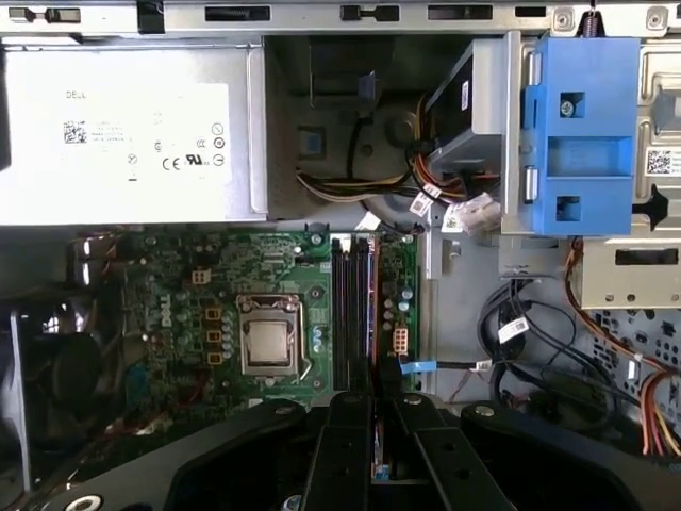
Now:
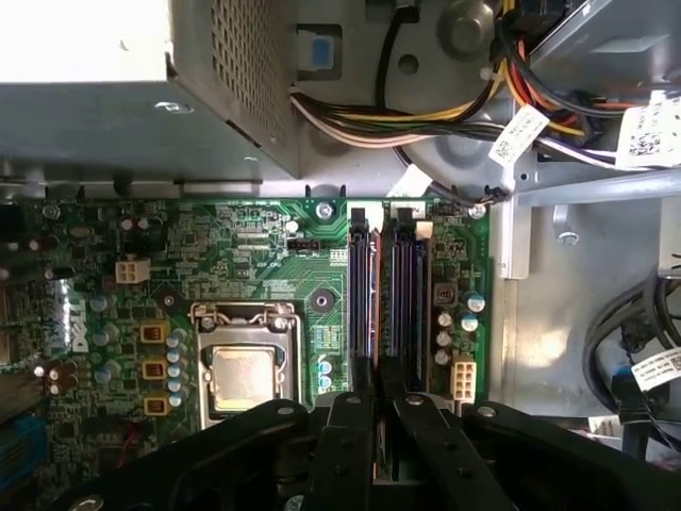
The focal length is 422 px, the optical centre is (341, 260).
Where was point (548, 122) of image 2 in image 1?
[441, 192]
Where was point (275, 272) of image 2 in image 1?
[286, 276]
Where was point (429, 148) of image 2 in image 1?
[380, 199]
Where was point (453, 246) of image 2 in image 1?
[394, 259]
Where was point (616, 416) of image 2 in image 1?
[491, 360]
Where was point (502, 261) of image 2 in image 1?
[426, 268]
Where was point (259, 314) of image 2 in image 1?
[277, 301]
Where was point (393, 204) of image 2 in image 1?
[357, 235]
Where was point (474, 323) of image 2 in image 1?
[406, 305]
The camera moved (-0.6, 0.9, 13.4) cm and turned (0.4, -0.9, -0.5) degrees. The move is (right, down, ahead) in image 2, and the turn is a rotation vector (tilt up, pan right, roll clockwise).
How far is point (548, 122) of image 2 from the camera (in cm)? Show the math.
Same point in image 1: (441, 192)
Lens distortion: small
With the camera's turn undone = (441, 192) rotated by (-0.4, 0.9, 0.5) degrees = (448, 196)
Shift in x = 448 - 548 = -100 px
Pixels from centre = 448 - 341 = 107 px
Depth = (focal length * move right - pixels from centre * move ahead) / shift = (422 * (-0.6) - 107 * 13.4) / (-100) = (-253.2 - 1433.8) / (-100) = -1687 / (-100) = 16.9 cm
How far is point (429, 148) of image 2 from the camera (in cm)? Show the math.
Same point in image 1: (380, 199)
Lens distortion: small
With the camera's turn undone = (380, 199) rotated by (-0.4, 0.9, 0.5) degrees = (387, 202)
Shift in y = 202 - 148 = 54 px
Pixels from centre = 202 - 260 = -58 px
Depth = (focal length * move down - pixels from centre * move ahead) / shift = (422 * 0.9 - (-58) * 13.4) / 54 = (379.8 - (-777.2)) / 54 = 1157 / 54 = 21.4 cm
